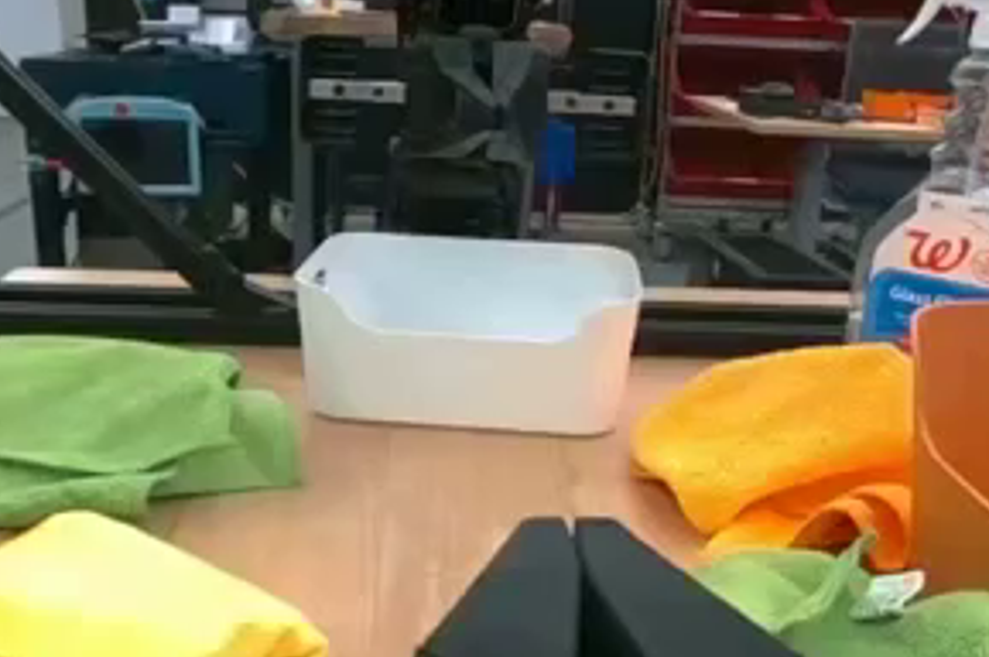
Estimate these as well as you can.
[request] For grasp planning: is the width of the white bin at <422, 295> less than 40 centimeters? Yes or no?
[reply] yes
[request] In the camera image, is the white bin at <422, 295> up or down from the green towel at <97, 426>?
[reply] up
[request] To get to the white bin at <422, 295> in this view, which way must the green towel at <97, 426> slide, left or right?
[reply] right
